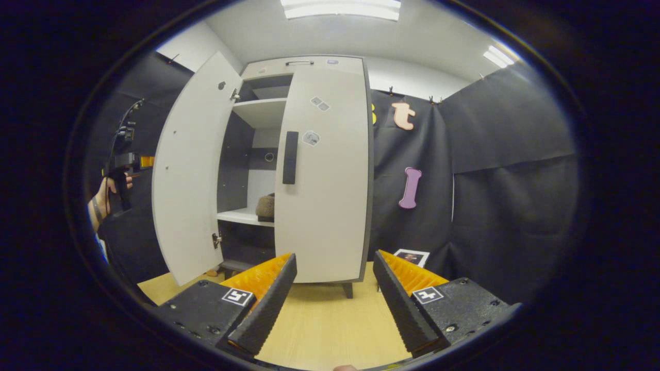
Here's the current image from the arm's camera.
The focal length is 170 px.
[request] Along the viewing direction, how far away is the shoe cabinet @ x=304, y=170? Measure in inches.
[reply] 17.4 in
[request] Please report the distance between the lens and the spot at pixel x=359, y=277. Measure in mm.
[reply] 443 mm
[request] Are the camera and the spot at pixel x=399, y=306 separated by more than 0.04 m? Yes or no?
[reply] yes
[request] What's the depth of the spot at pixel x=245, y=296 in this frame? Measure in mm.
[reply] 64 mm
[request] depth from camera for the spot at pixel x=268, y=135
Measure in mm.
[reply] 745 mm
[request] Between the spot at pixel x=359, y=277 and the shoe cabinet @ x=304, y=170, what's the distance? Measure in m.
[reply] 0.405 m
